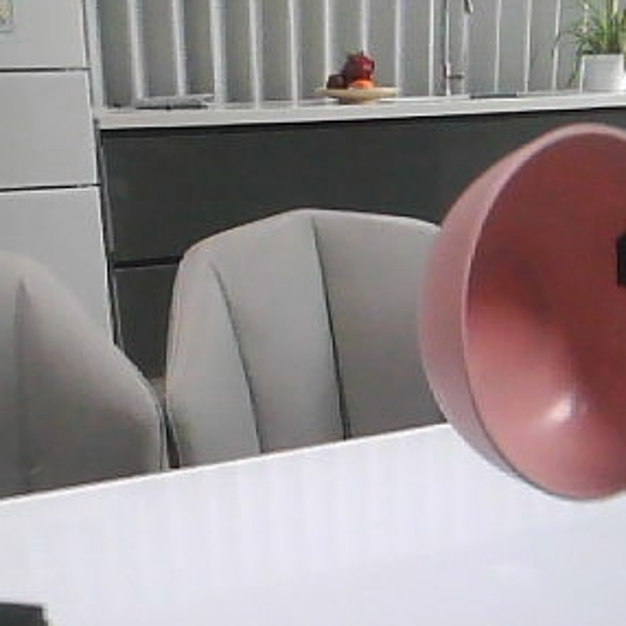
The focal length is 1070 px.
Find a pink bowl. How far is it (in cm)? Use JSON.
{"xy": [567, 373], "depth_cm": 45.2}
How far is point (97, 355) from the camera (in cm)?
111.3
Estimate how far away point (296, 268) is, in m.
1.281
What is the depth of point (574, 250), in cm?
43.8
